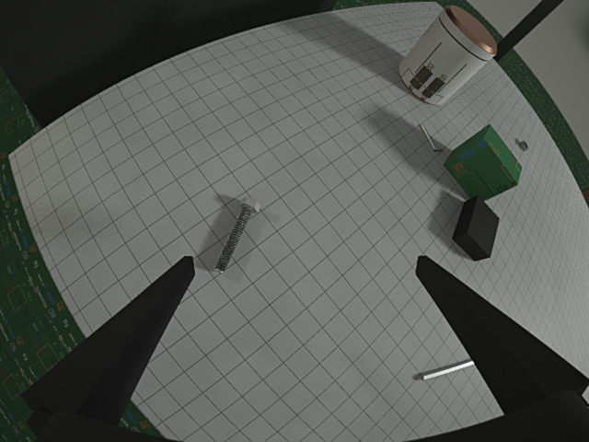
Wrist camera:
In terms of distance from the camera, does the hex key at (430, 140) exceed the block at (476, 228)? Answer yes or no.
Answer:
yes
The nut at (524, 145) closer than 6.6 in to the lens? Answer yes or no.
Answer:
no
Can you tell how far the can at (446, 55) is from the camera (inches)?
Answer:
9.5 in
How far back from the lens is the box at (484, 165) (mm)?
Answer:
245 mm
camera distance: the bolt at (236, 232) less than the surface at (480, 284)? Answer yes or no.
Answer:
yes
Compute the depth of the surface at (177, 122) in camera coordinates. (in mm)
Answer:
217 mm
